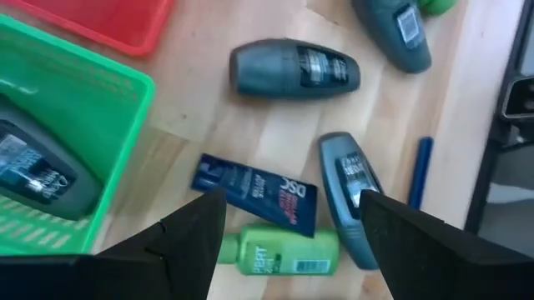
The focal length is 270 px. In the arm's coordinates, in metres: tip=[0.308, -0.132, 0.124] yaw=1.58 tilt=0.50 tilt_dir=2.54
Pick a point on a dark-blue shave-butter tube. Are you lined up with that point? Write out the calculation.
Dark-blue shave-butter tube: pixel (275, 197)
Going straight down, the gripper lands at: (244, 185)
Offset right in the picture ≈ 0.025 m
Offset up in the picture ≈ -0.010 m
Picture right, in the arm's axes = (cos(yaw), sin(yaw)) = (cos(1.58), sin(1.58)) = (-0.009, 1.000)
Picture up, in the arm's axes = (-sin(yaw), cos(yaw)) = (-1.000, -0.009)
Move = offset right × picture right + offset up × picture up = 0.025 × (-0.009, 1.000) + (-0.010) × (-1.000, -0.009) = (0.010, 0.025) m
New position = tip + move = (0.308, -0.132) + (0.010, 0.025) = (0.318, -0.107) m
Length of the move = √(0.010² + 0.025²) = 0.027 m
Lined up (within 0.02 m)? 0.027 ≥ 0.02, so no
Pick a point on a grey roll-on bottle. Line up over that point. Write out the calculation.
Grey roll-on bottle: pixel (282, 67)
Going straight down, the gripper lands at: (244, 185)
Offset right in the picture ≈ 0.020 m
Offset up in the picture ≈ 0.082 m
Picture right, in the arm's axes = (cos(yaw), sin(yaw)) = (cos(1.58), sin(1.58)) = (-0.009, 1.000)
Picture up, in the arm's axes = (-sin(yaw), cos(yaw)) = (-1.000, -0.009)
Move = offset right × picture right + offset up × picture up = 0.020 × (-0.009, 1.000) + 0.082 × (-1.000, -0.009) = (-0.082, 0.019) m
New position = tip + move = (0.308, -0.132) + (-0.082, 0.019) = (0.226, -0.113) m
Length of the move = √((-0.082)² + 0.019²) = 0.084 m
Lined up before the move (within 0.02 m)? 0.084 ≥ 0.02, so no
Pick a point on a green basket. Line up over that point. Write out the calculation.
Green basket: pixel (86, 96)
Going straight down, the gripper lands at: (244, 185)
Offset right in the picture ≈ -0.111 m
Offset up in the picture ≈ 0.064 m
Picture right, in the arm's axes = (cos(yaw), sin(yaw)) = (cos(1.58), sin(1.58)) = (-0.009, 1.000)
Picture up, in the arm's axes = (-sin(yaw), cos(yaw)) = (-1.000, -0.009)
Move = offset right × picture right + offset up × picture up = -0.111 × (-0.009, 1.000) + 0.064 × (-1.000, -0.009) = (-0.063, -0.112) m
New position = tip + move = (0.308, -0.132) + (-0.063, -0.112) = (0.245, -0.244) m
Length of the move = √((-0.063)² + (-0.112)²) = 0.129 m
Lined up before the move (within 0.02 m)? 0.129 ≥ 0.02, so no
